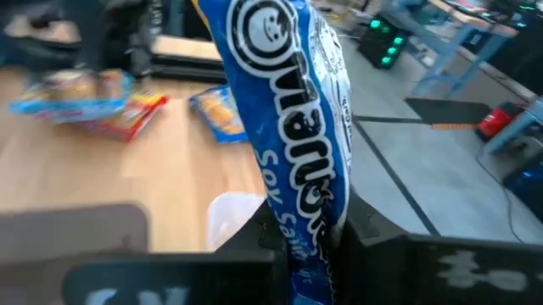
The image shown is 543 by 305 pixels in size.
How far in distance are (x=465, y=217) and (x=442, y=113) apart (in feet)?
4.771

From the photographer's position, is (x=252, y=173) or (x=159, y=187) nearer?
(x=159, y=187)

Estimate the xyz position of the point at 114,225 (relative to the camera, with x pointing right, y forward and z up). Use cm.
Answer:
(-16.1, 28.4, -7.5)

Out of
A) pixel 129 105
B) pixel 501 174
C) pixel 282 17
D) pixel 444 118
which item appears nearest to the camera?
pixel 282 17

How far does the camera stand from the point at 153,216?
0.351m

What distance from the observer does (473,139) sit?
8.794ft

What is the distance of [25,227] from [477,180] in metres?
2.712

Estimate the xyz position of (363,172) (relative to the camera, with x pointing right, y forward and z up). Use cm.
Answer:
(62.8, 187.3, -12.7)

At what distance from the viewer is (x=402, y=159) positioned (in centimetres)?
210.6

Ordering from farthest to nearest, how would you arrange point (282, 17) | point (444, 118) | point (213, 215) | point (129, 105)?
point (444, 118) → point (129, 105) → point (213, 215) → point (282, 17)

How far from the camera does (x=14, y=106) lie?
34.5 cm

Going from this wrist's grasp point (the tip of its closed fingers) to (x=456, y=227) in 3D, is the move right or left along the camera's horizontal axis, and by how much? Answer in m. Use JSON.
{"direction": "right", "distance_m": 1.182}

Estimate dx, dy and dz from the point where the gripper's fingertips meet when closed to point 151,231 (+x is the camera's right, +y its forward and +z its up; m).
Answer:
(-0.156, 0.227, -0.077)

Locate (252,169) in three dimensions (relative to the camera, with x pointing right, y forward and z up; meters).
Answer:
(-0.030, 0.458, -0.027)

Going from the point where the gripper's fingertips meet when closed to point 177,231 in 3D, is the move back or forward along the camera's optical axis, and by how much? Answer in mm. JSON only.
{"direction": "forward", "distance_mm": 237}

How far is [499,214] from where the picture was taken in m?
1.978

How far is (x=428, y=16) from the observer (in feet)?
10.255

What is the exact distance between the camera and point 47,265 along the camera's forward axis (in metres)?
0.281

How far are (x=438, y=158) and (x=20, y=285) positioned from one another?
8.466 ft

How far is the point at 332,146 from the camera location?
63 mm

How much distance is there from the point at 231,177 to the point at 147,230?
0.176 meters

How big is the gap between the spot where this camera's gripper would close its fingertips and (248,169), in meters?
0.349

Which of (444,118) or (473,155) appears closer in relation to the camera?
(473,155)

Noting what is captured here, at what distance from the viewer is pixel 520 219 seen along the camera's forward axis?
2.011 m

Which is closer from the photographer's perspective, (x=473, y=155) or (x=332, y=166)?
(x=332, y=166)

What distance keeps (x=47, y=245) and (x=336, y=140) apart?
1.086 feet

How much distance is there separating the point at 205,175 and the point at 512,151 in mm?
3301
